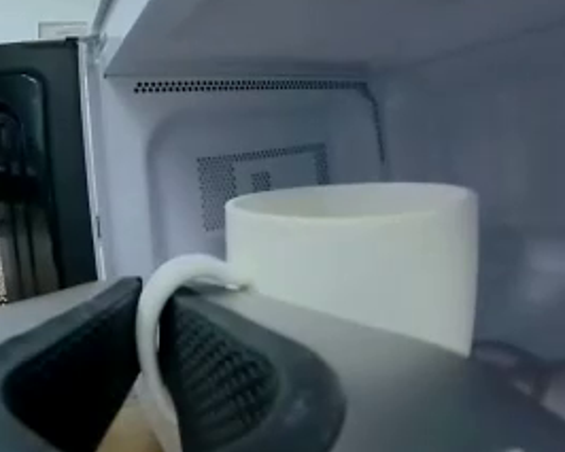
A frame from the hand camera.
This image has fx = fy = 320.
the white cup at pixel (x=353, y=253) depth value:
0.092 metres
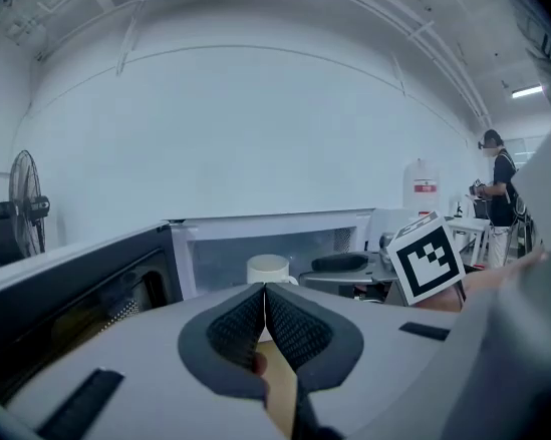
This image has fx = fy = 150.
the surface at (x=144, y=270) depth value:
0.105 metres
